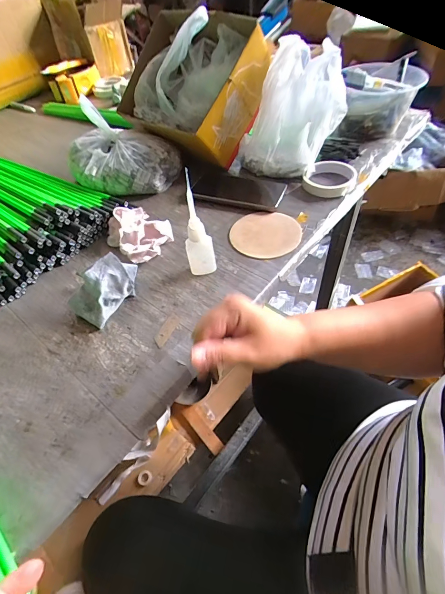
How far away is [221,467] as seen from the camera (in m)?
0.831

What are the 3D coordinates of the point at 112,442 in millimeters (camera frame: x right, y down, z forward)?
(-109, 144, 314)

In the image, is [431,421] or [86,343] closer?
[431,421]

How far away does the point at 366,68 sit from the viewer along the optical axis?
549mm

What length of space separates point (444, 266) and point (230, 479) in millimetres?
1131

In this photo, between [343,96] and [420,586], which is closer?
[420,586]

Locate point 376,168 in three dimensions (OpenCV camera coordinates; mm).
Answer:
(261, -218, 536)

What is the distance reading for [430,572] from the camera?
17.8cm

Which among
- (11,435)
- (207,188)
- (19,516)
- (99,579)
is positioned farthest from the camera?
(207,188)

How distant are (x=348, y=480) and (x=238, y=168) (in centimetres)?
51.2

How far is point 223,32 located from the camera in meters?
0.502

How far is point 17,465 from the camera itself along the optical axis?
0.303 metres

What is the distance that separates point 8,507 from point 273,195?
0.582 metres

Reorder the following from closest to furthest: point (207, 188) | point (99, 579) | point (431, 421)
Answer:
1. point (431, 421)
2. point (99, 579)
3. point (207, 188)

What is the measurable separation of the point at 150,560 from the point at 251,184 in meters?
0.592

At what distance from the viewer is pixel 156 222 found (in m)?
0.488

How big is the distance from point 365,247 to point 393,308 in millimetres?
1140

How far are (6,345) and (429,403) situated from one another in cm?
45.1

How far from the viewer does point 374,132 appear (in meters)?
0.572

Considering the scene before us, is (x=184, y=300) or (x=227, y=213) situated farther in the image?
(x=227, y=213)

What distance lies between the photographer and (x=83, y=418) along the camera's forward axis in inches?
12.90

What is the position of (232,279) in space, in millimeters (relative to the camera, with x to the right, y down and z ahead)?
(14, -24, 431)

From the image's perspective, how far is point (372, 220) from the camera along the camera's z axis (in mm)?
1349
